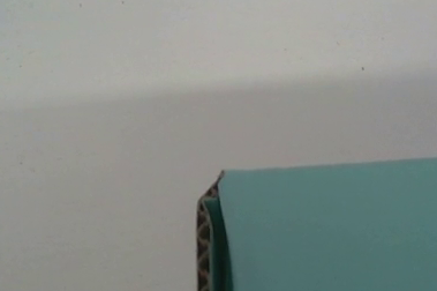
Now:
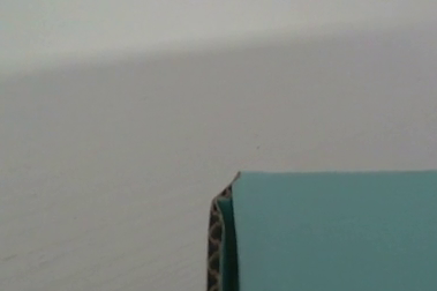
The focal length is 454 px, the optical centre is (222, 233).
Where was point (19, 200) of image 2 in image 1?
[128, 284]
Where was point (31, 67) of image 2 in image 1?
[147, 184]
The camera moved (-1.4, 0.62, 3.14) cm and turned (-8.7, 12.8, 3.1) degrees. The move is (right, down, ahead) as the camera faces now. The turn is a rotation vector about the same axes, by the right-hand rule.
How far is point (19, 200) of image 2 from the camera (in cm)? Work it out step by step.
Match in image 1: (128, 284)
Lens distortion: small
Without the rotation = (128, 284) rotated by (8.7, -12.8, -3.1) degrees = (17, 224)
Shift in y = 224 - 200 = 24 px
Pixels from centre = 224 - 233 = -9 px
Depth = (focal length × move down - pixels from centre × move ahead) / shift = (454 × 0.62 - (-9) × 3.14) / 24 = (281.48 - (-28.26)) / 24 = 309.74 / 24 = 12.9 cm
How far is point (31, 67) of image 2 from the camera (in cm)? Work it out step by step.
Match in image 1: (147, 184)
Lens distortion: small
Without the rotation = (147, 184) rotated by (8.7, -12.8, -3.1) degrees = (28, 114)
Shift in y = 114 - 67 = 47 px
Pixels from centre = 114 - 233 = -119 px
Depth = (focal length × move down - pixels from centre × move ahead) / shift = (454 × 0.62 - (-119) × 3.14) / 47 = (281.48 - (-373.66)) / 47 = 655.14 / 47 = 13.9 cm
